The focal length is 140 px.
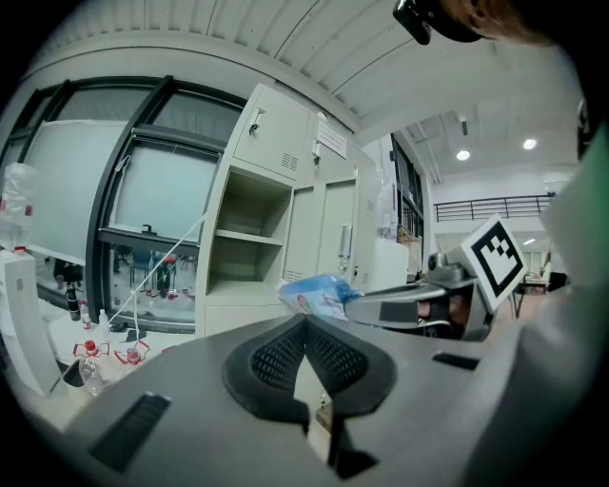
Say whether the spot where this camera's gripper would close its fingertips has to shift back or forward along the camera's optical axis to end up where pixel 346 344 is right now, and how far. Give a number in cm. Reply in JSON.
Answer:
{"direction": "back", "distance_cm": 4.5}

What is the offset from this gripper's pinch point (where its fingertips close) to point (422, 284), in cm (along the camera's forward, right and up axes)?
(3.2, 13.4, 0.3)

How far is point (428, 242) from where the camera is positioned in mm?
4430

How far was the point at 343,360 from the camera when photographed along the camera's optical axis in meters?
0.066

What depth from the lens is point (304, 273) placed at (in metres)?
0.457

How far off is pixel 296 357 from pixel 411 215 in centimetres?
496.0

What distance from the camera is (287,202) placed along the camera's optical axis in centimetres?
60.8

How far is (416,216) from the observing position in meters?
3.940

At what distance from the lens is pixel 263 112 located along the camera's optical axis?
18.10 inches

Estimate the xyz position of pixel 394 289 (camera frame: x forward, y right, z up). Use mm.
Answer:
(167, 119, -62)

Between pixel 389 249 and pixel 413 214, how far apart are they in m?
4.117

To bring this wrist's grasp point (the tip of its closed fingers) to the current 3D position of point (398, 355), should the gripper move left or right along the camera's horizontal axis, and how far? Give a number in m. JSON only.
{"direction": "right", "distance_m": 0.034}

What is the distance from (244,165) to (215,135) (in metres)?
1.121

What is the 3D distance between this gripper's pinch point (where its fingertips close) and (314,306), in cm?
6.8

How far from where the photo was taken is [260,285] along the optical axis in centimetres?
63.1

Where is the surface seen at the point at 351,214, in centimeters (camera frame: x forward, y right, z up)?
(41.1, 14.0, 8.6)

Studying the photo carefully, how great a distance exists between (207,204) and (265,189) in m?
0.660

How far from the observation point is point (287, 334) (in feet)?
0.260

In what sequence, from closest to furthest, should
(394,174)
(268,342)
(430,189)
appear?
(268,342) < (394,174) < (430,189)

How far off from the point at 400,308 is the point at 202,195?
1.306 metres

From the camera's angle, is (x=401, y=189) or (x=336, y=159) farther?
(x=401, y=189)

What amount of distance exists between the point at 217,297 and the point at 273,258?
11.82 inches

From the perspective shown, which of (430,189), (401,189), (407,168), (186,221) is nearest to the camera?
(186,221)

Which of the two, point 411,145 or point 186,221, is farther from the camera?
point 411,145

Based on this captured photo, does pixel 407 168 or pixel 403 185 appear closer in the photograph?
pixel 403 185

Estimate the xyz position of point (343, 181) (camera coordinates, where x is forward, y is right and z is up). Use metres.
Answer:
(0.427, 0.125, 0.198)

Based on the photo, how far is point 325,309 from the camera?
0.535 feet
